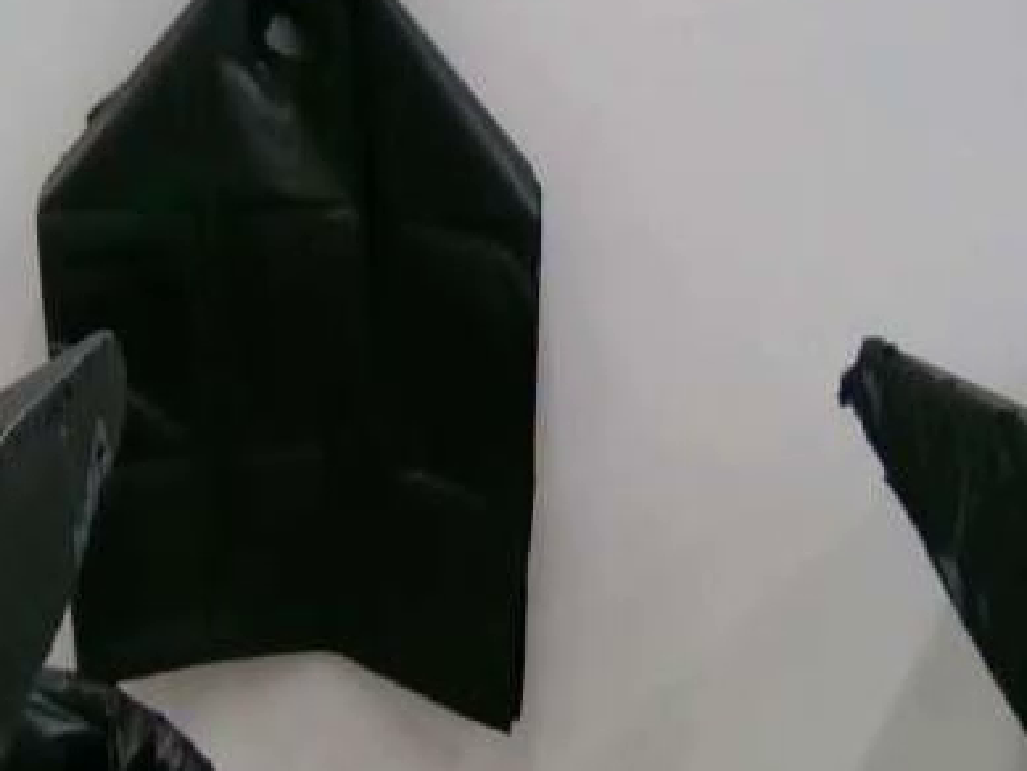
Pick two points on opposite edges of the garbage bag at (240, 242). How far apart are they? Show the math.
True size ≈ 28.7 cm
Edge pixels: (37, 236), (536, 251)
Size in the image = sqrt((536 - 37)^2 + (251 - 236)^2) = 499 px
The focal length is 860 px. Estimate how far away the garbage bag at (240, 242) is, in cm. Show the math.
Depth = focal length * true size / size in the image = 860 * 28.7 / 499 = 49.5 cm
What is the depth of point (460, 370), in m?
0.496
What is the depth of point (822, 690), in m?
0.555
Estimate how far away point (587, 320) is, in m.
0.523
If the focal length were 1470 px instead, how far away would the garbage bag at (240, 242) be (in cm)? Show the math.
Depth = focal length * true size / size in the image = 1470 * 28.7 / 499 = 84.5 cm
